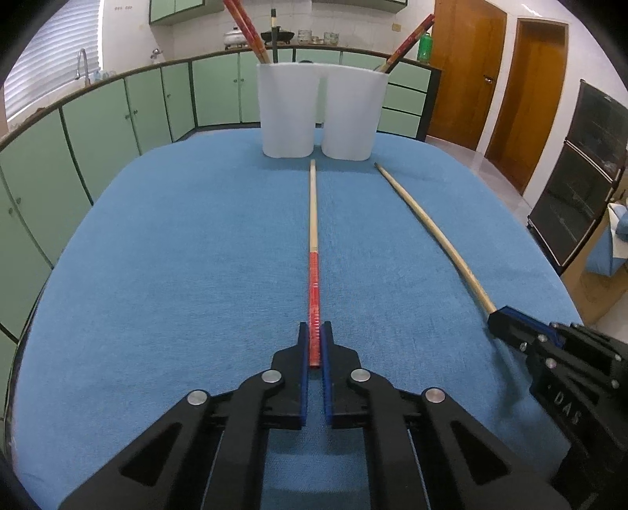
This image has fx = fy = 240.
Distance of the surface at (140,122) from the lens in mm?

1053 mm

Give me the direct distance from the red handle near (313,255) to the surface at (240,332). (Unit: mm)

70 mm

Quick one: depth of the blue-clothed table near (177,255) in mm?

164 mm

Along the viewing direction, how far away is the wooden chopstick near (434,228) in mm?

195 mm

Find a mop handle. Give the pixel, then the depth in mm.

mop handle not found

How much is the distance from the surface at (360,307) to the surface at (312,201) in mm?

107 mm

